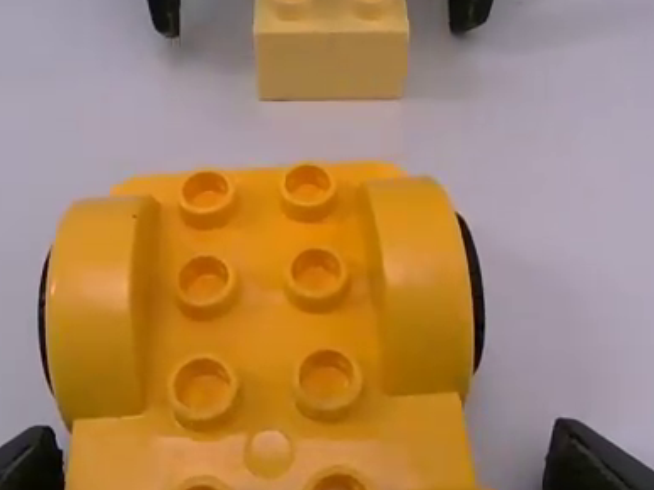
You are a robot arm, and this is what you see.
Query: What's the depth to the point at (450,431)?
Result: Somewhere near 87 millimeters.
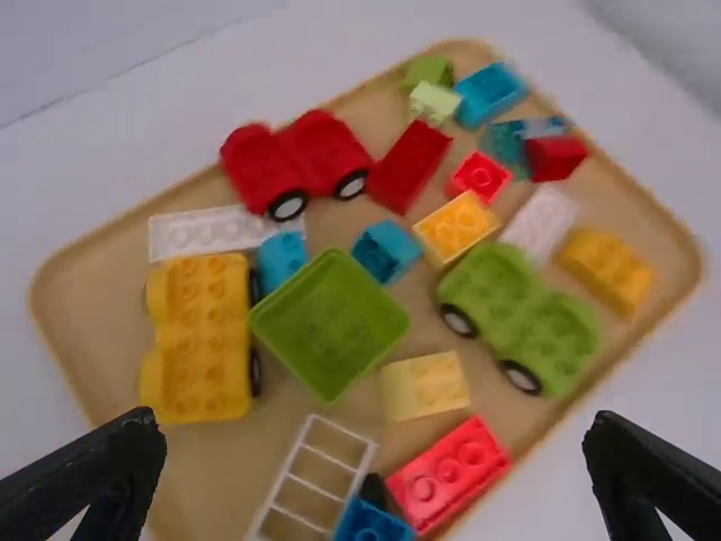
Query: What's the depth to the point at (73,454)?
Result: Somewhere near 70 millimeters.
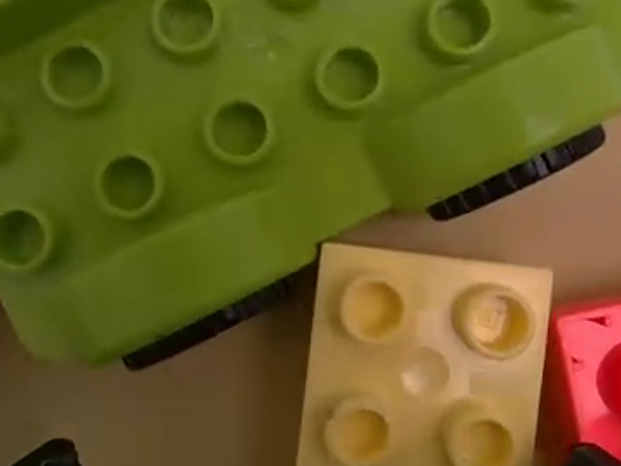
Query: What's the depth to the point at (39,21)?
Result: Somewhere near 87 millimeters.
